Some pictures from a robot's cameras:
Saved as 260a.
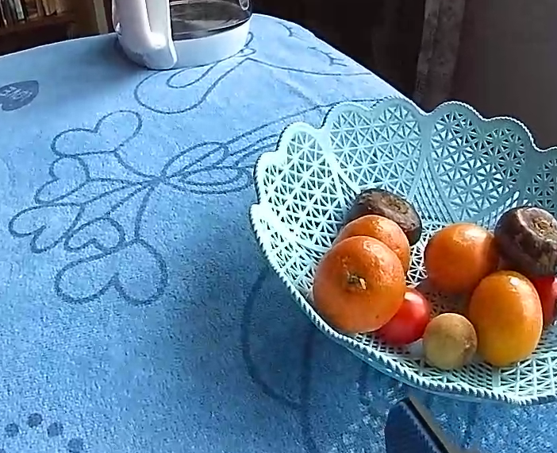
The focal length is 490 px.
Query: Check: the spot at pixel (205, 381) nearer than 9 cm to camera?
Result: No.
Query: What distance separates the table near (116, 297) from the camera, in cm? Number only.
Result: 23.9
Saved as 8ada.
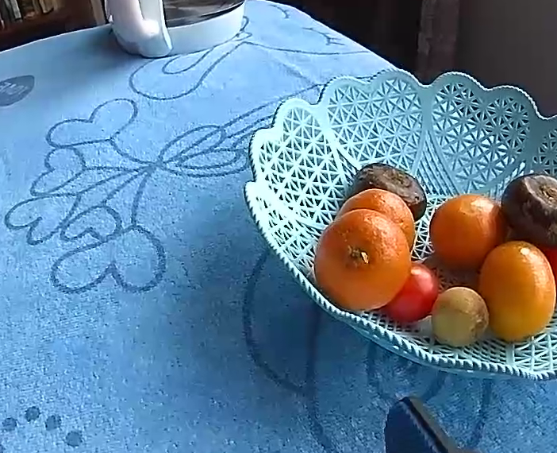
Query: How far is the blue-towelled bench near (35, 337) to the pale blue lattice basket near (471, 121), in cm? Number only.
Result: 28.1
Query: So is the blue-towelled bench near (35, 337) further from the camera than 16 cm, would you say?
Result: Yes.
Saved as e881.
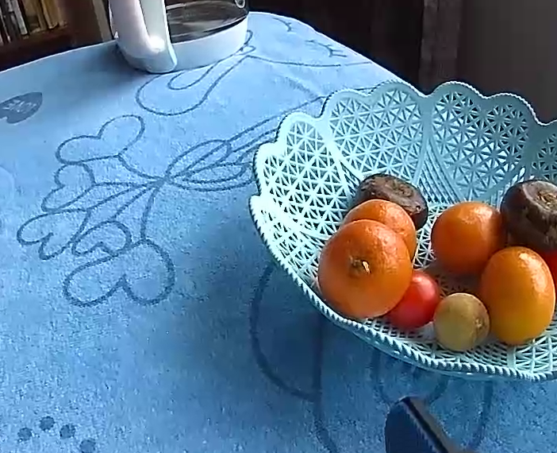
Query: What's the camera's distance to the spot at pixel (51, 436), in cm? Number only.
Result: 17.8
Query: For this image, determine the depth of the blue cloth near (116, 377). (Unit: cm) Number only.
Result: 20.4
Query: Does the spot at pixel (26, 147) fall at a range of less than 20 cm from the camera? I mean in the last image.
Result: No.
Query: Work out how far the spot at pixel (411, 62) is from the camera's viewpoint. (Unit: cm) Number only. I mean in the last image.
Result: 113.5
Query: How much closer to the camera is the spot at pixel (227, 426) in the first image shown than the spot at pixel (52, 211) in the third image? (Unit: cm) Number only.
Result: 11.7
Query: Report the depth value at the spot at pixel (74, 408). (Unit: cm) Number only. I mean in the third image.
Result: 19.0
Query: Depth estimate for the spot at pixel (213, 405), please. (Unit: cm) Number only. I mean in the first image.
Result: 19.5
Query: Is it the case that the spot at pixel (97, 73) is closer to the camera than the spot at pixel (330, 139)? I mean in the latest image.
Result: No.
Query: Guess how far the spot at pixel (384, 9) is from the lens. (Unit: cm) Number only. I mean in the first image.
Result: 112.6
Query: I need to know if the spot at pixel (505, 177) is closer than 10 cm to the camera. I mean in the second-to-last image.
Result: No.
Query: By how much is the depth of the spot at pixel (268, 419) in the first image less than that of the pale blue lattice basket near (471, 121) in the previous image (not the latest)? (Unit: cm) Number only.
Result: 10.0
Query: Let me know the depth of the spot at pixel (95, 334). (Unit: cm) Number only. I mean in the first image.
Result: 22.1
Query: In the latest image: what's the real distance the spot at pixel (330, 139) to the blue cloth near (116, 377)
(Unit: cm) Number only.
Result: 17.8
